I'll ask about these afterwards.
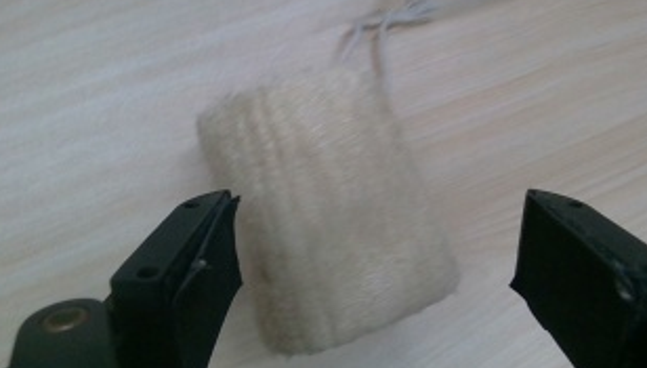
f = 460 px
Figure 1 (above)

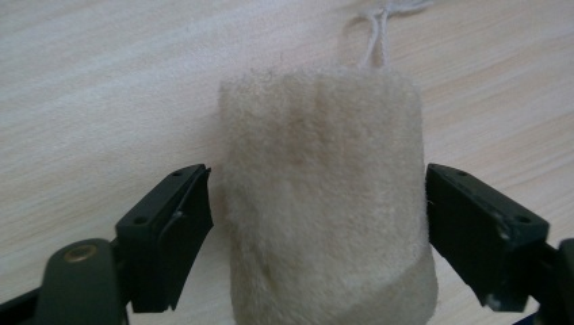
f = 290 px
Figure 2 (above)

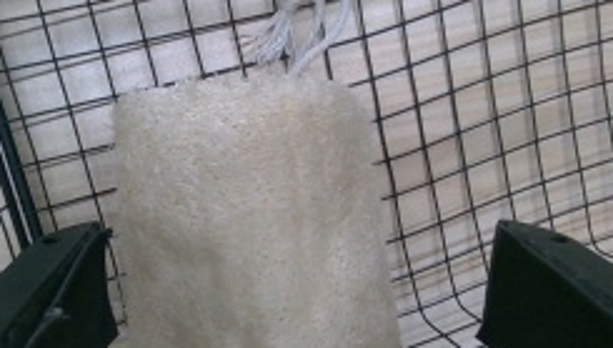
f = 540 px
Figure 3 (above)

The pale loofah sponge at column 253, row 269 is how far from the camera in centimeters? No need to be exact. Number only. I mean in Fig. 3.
10
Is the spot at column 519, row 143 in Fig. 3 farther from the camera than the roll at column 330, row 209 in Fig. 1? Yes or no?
yes
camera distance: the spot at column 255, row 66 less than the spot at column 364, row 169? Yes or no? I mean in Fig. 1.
no
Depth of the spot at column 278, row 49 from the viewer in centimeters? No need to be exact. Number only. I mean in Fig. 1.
18
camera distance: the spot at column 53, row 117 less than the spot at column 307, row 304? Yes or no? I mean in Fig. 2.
no
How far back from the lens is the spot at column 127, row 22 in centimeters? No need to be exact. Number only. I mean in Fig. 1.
17
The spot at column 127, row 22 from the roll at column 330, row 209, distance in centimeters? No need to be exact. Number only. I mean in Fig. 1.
11
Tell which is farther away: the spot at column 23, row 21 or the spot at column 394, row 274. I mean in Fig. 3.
spot at column 394, row 274
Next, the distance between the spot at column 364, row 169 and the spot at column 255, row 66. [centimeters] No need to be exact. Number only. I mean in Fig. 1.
7
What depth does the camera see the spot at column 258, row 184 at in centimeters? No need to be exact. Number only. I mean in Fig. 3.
11
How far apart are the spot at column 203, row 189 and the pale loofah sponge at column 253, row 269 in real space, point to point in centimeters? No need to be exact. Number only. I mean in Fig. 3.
2
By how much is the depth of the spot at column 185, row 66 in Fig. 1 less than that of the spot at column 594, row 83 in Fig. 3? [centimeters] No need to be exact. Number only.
3
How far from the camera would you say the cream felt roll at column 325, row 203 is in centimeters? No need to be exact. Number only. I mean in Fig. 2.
7
